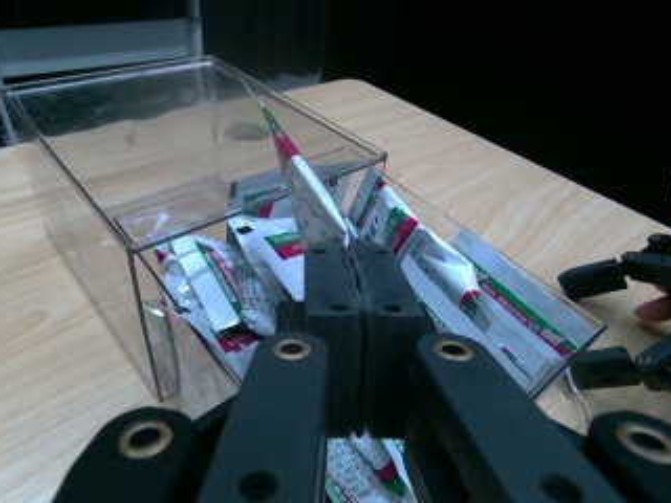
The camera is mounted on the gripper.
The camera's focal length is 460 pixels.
**How far apart are the spot at pixel <141, 22> and the spot at pixel <359, 38> in real space, point to point?**
79.7 centimetres

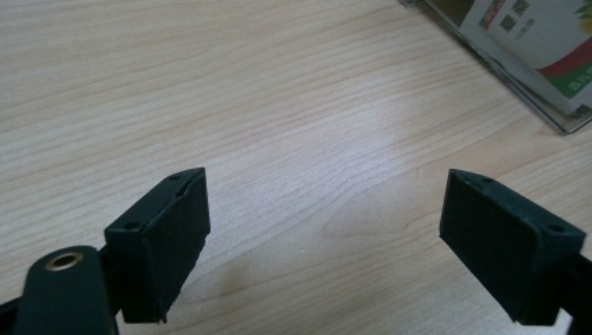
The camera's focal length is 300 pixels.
**How far apart are the spot at pixel <395, 183> and the spot at pixel <254, 145> in real space, point to point?**
6.8 centimetres

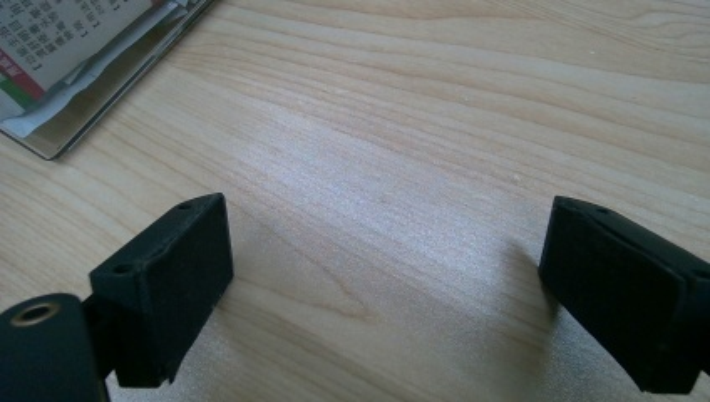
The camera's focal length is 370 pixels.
**How far apart are the spot at pixel <263, 57> and the spot at pixel <56, 267> in real space, point to point?**
9.5 centimetres

